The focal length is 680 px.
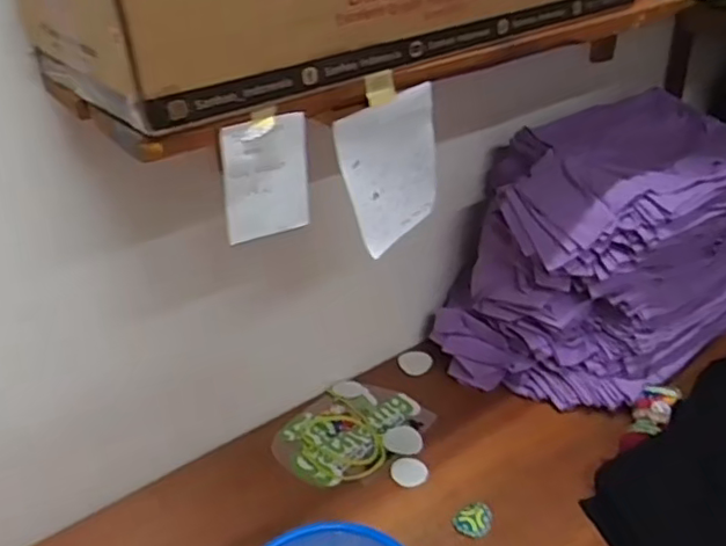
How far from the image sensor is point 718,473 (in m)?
1.229

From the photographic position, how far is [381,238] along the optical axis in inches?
26.93

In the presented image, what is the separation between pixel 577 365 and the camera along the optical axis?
1137 millimetres

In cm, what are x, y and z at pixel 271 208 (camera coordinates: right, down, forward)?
(-8.1, -5.8, 60.2)

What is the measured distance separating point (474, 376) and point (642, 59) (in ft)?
2.493

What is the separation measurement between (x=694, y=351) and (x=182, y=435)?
0.929 metres

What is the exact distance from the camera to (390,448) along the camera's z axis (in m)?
1.114

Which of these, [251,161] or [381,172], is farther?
[381,172]

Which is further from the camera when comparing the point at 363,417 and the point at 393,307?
the point at 393,307

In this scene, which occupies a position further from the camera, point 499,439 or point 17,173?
point 499,439

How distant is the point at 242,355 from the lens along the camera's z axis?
1.186 metres

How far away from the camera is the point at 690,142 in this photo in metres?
1.221

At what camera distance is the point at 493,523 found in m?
0.976

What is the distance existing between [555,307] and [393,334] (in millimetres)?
332

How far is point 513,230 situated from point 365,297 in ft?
1.071

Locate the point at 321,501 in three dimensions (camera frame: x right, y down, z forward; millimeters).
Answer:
(-63, 344, 1038)

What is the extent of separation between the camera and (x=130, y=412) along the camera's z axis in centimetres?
107.1

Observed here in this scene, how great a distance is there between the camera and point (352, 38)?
577mm

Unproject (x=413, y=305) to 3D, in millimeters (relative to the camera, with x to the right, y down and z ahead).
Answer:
(96, 61, 1290)

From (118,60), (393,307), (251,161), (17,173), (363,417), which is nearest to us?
(118,60)

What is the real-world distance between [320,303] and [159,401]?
319 mm

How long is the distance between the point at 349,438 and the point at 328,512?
0.440ft

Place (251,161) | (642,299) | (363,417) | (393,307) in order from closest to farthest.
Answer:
(251,161) < (642,299) < (363,417) < (393,307)
